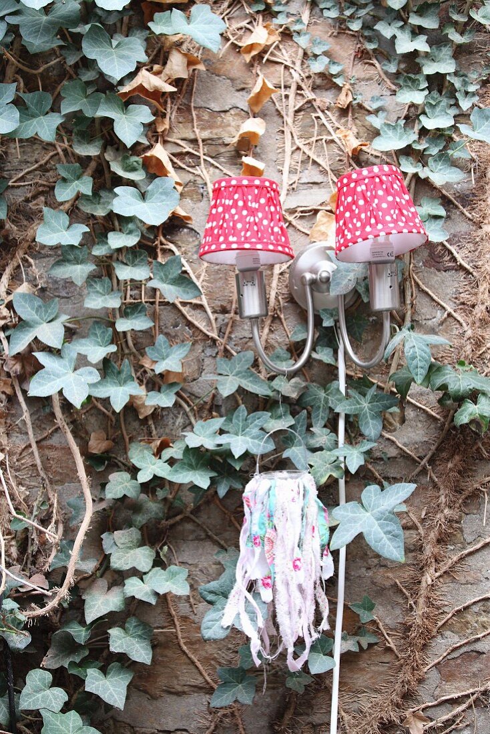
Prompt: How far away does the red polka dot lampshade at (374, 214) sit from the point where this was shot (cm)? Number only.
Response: 133.9

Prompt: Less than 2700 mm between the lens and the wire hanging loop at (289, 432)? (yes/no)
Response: Yes.

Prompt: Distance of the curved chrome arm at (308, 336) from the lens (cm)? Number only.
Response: 148.8

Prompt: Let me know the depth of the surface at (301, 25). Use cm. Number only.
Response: 156.3

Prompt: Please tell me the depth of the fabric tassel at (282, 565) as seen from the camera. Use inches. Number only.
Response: 52.6

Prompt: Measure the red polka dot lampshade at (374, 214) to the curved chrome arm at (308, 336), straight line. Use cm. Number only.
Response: 22.9

